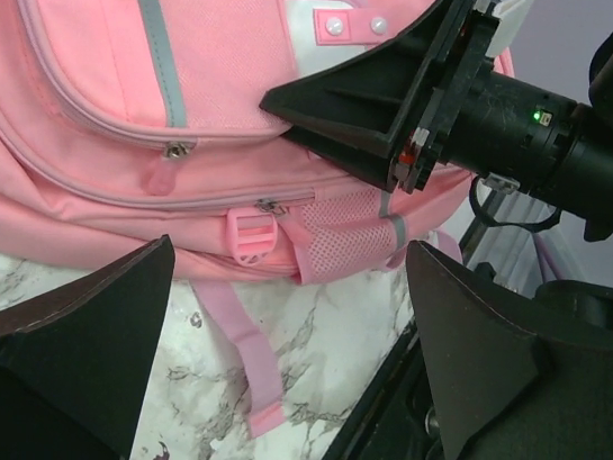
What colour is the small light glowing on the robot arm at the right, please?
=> Green
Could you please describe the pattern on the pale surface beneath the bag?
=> Grey marble-like veining
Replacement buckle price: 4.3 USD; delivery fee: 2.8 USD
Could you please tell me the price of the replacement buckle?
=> 4.3 USD
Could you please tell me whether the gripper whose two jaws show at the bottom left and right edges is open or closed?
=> The gripper is open.
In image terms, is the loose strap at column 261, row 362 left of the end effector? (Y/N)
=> Y
